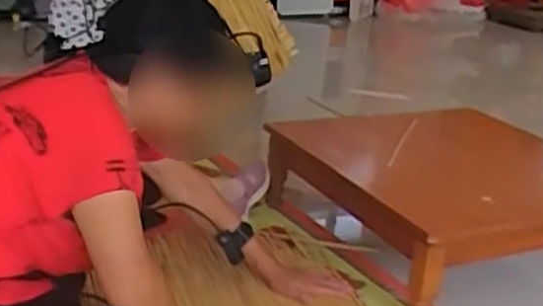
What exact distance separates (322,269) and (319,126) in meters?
0.498

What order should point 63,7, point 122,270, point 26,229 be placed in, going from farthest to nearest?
point 63,7 → point 26,229 → point 122,270

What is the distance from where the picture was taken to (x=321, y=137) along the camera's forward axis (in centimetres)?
199.4

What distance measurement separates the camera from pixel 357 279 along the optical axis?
5.403 feet

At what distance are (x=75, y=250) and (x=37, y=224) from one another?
75 millimetres

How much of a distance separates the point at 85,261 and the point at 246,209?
783mm

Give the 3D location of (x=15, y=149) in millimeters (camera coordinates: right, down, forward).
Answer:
(-368, -5, 1040)

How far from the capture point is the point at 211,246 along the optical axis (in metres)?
1.612

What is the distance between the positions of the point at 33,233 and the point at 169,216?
750 millimetres

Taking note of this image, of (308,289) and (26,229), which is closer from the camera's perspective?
(26,229)

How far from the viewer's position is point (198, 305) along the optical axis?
1531 millimetres

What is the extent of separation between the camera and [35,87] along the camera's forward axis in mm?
1037

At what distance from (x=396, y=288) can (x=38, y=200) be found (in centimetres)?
95.5

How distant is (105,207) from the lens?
3.437ft

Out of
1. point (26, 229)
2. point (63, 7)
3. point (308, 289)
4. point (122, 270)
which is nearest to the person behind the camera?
point (122, 270)

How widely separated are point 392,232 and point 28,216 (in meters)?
0.740

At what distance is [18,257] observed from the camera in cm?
113.4

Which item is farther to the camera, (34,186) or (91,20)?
(91,20)

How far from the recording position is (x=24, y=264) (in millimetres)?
1132

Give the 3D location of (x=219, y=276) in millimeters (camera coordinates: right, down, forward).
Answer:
(-112, 264, 1549)

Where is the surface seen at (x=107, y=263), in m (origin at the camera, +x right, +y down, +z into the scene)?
(-0.221, 0.148, 0.976)

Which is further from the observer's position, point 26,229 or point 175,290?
point 175,290

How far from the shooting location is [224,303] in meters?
1.520
